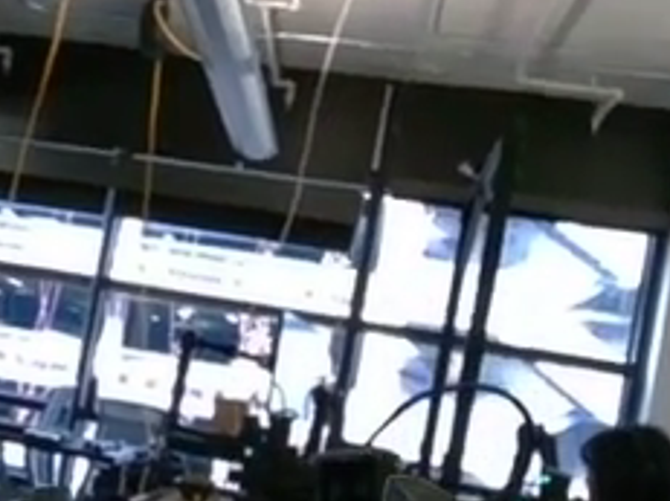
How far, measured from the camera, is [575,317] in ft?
16.113

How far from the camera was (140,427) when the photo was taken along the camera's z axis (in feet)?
15.218

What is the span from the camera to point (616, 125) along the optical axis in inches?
199.45

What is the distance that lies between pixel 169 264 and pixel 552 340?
1.945 metres

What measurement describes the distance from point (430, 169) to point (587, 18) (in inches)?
40.24

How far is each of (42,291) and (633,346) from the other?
9.790ft

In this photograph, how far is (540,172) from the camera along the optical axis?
5.031 m

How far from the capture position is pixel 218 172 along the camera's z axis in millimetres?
5000

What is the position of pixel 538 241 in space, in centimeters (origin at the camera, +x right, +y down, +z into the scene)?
(96.5, -2.6, 497.6)

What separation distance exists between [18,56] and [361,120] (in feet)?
6.198

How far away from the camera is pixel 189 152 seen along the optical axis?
5.017 m

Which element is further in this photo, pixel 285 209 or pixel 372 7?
pixel 285 209

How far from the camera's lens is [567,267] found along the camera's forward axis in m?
4.956

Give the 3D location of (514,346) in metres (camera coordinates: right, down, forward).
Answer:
(0.857, 0.486, 4.889)

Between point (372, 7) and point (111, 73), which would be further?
point (111, 73)

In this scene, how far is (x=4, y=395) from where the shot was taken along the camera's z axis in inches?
183.94

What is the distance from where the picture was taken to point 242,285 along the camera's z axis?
16.119 feet

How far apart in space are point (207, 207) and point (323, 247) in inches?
25.25

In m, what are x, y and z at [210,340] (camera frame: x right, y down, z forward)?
(-0.635, 0.453, 4.720)

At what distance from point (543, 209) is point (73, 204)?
7.857 ft
